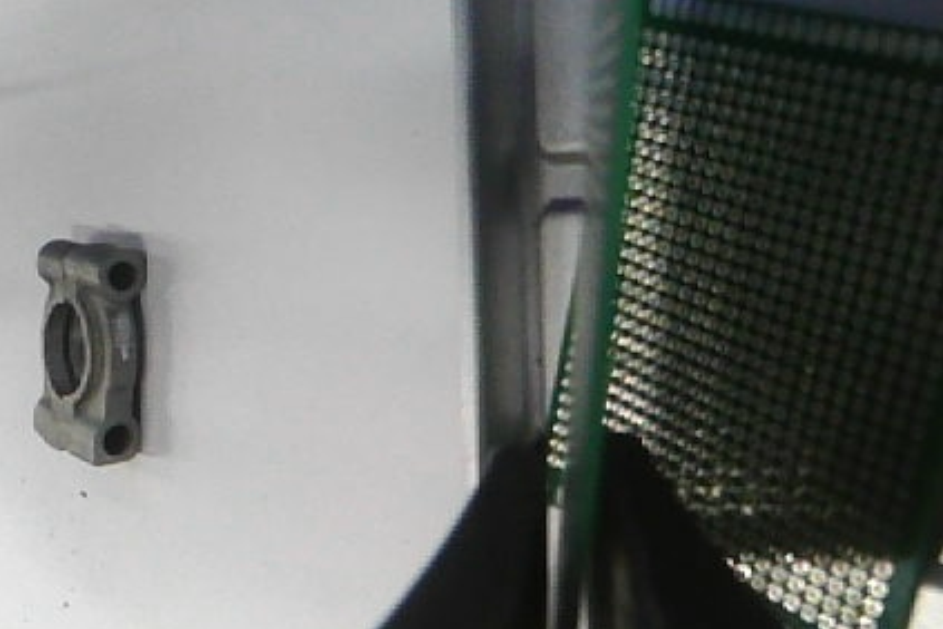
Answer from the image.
My fingers vs the silver-grey metal tray at (511, 47): how far apart, left to right? -> left by 9mm
Is the green perforated circuit board at (821, 293) still farther away than 60mm along the line the tool tip is pointing? -> nope
Up-down offset from the TCP line to the silver-grey metal tray at (511, 47), per the wrist camera? -> up by 35mm
What two moves in the plane at right angles to the fingers would put the TCP in line with the green perforated circuit board at (821, 293)? -> right by 32mm, up by 14mm
